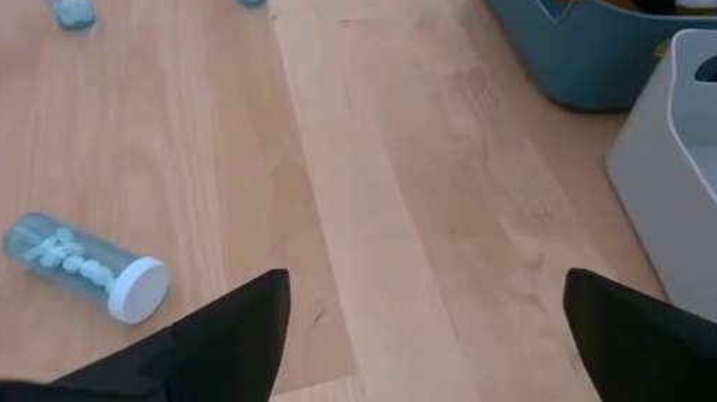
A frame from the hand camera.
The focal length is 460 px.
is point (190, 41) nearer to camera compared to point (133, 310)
No.

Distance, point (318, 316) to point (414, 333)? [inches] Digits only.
1.7

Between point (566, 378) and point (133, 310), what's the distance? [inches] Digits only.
7.2

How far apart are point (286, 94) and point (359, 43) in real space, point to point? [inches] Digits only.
2.9

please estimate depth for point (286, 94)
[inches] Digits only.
11.2

